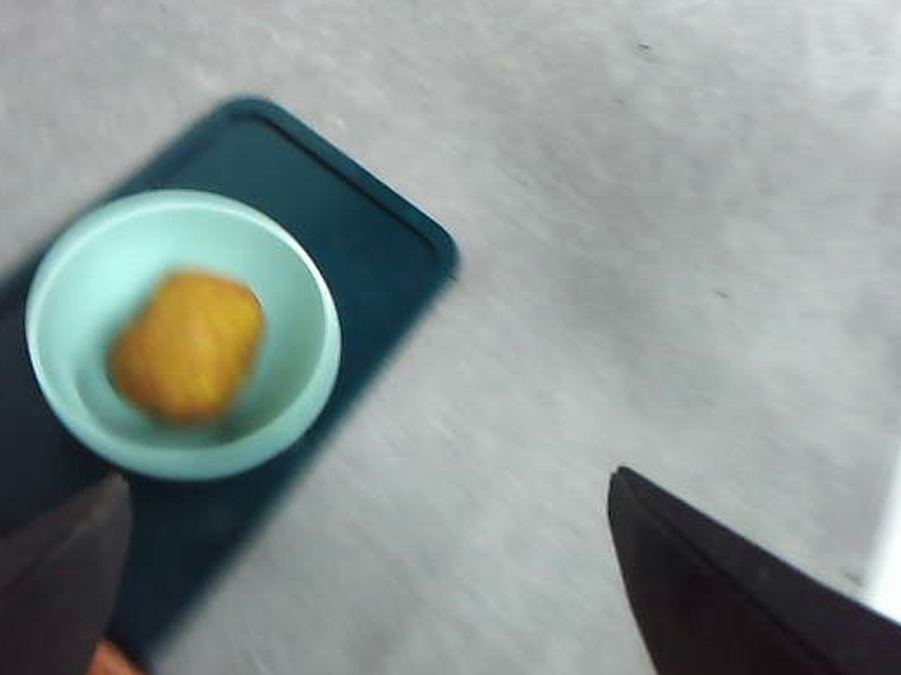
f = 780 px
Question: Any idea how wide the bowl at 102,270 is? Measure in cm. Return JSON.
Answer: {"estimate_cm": 12.3}

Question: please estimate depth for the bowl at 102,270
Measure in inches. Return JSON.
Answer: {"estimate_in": 13.7}

